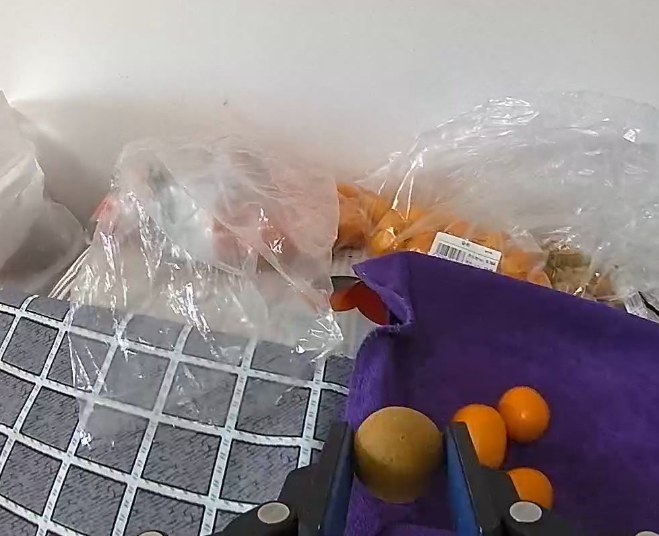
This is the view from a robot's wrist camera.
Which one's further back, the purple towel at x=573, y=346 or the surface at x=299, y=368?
the purple towel at x=573, y=346
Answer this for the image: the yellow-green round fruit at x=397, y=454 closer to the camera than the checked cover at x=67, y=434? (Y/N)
Y
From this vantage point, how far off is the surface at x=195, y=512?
roughly 16.3 cm
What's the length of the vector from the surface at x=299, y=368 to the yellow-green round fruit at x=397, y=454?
roughly 14.1 cm
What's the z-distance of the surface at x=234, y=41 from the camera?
roughly 35.4 cm
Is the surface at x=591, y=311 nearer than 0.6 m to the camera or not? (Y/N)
Y
